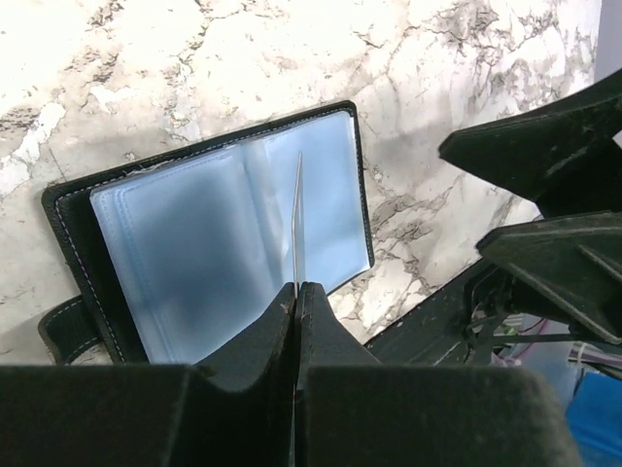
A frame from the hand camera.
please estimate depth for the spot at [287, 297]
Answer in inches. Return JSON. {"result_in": 4.9}
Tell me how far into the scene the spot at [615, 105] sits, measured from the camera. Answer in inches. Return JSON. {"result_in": 7.7}
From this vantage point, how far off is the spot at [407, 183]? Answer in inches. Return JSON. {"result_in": 11.6}
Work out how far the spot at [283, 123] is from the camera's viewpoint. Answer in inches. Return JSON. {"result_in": 8.1}
